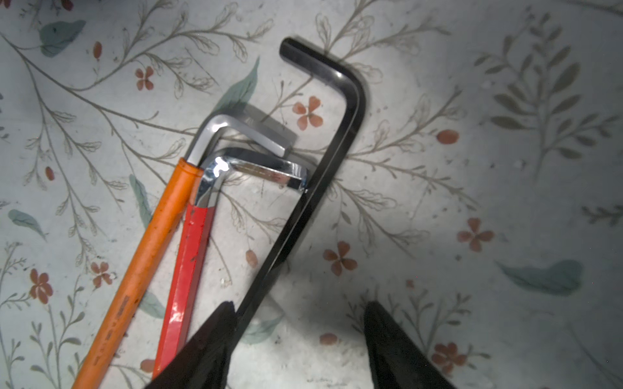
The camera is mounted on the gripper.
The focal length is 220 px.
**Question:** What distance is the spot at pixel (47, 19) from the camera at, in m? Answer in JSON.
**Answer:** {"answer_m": 0.122}

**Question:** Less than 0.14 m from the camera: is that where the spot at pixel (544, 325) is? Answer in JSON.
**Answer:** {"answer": true}

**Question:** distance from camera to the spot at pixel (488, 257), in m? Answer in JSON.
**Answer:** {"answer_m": 0.087}

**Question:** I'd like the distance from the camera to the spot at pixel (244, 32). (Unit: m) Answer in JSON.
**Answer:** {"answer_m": 0.102}

